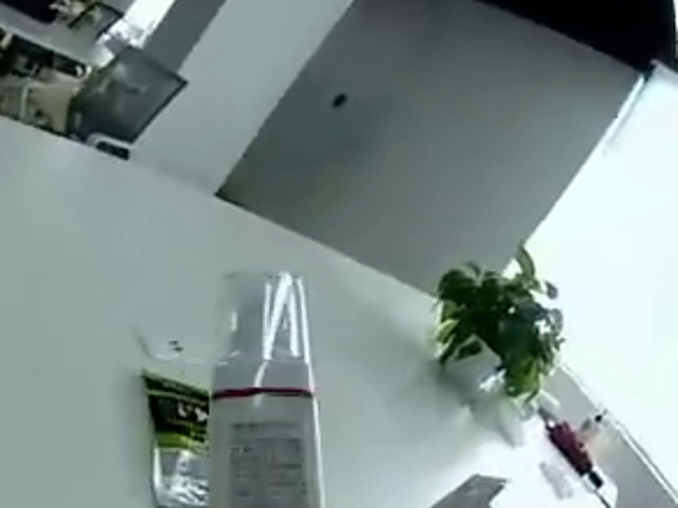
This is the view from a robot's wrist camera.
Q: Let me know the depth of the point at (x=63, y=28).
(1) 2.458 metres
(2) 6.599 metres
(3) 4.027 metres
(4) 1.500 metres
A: (1)
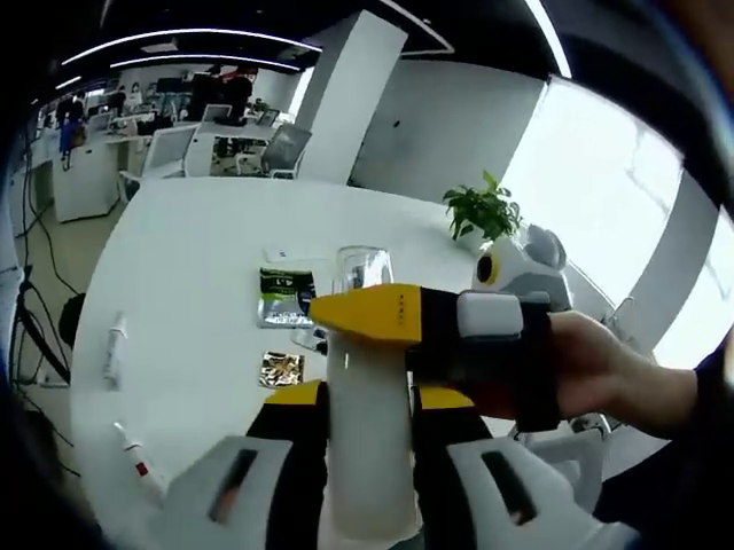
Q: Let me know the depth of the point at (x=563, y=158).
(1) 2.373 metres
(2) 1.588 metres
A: (2)
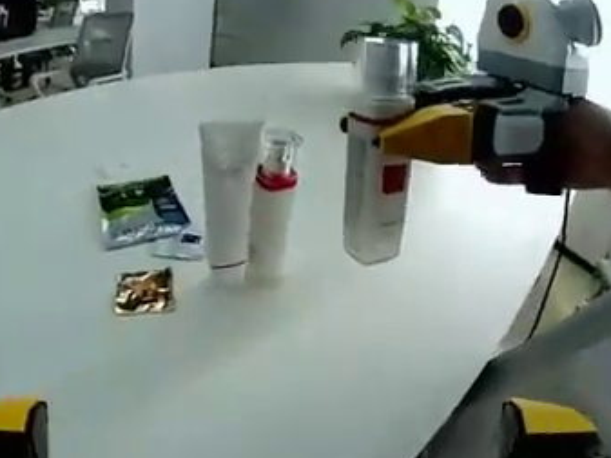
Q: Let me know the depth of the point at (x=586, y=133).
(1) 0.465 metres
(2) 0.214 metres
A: (2)
